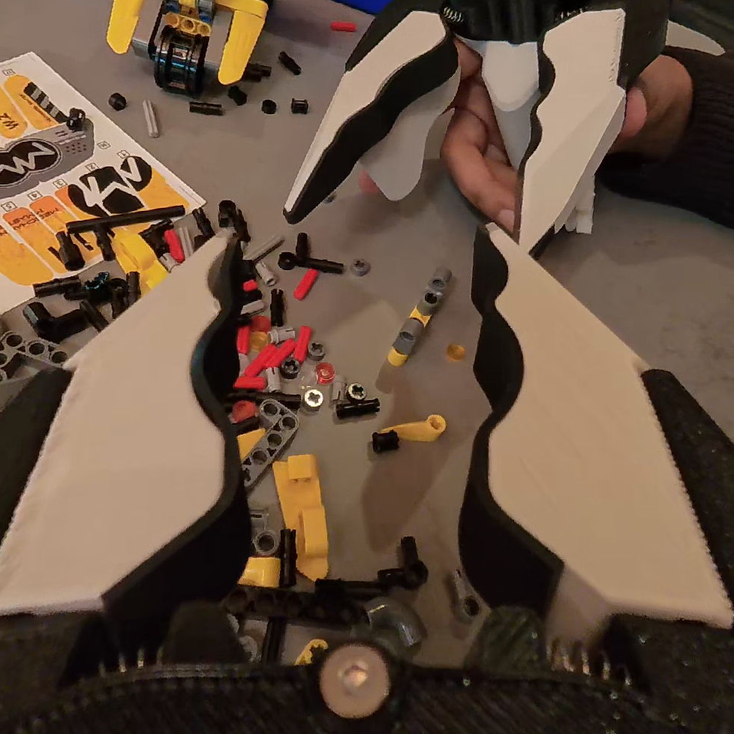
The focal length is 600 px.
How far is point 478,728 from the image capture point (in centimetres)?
5.3

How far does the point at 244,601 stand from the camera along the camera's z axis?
184 millimetres

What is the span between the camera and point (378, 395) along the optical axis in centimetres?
23.7

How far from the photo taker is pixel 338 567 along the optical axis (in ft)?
0.661

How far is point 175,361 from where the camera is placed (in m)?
0.094

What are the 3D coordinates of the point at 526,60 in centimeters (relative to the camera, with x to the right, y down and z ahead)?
(6.3, -12.2, 22.6)

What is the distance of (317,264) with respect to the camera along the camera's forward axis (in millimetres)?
256

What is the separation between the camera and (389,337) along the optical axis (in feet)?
0.827

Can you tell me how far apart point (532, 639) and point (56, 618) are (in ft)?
0.155

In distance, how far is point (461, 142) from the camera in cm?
26.3

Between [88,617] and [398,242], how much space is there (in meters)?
0.238

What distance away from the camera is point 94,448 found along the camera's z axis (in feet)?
0.264

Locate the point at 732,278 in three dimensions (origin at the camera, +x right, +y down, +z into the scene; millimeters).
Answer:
(204, -52, 334)

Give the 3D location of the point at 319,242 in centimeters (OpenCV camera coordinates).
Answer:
(-2.2, -5.8, 26.9)
